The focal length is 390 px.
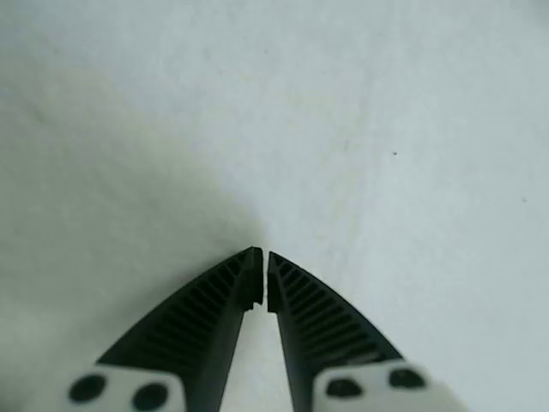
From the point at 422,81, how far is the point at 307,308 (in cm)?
8.5

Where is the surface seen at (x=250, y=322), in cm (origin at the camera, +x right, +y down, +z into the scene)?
(-1.1, 3.8, 12.8)

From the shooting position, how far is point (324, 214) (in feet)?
0.422

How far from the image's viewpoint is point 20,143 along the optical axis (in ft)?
0.354

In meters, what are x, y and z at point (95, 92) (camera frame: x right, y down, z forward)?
(-0.053, -0.032, 0.110)

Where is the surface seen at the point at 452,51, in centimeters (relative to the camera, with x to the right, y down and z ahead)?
(5.7, -5.2, 13.1)

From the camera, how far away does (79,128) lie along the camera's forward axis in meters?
0.111

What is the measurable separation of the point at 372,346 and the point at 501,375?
0.327ft

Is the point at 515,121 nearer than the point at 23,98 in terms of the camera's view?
No

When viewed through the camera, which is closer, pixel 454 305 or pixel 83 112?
pixel 83 112

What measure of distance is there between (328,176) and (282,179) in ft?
0.051

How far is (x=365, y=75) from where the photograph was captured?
126mm

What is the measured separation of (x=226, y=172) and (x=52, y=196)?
0.050 metres

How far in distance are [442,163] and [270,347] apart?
0.283 ft

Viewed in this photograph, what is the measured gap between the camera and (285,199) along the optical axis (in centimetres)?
12.5

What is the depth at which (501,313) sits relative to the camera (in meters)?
0.148

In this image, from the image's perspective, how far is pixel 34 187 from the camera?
11.0 centimetres

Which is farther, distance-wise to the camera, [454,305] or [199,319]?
[454,305]

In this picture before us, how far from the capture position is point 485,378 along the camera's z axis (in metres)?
0.150

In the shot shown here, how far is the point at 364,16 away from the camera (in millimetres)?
123

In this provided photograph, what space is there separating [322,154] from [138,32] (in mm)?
65
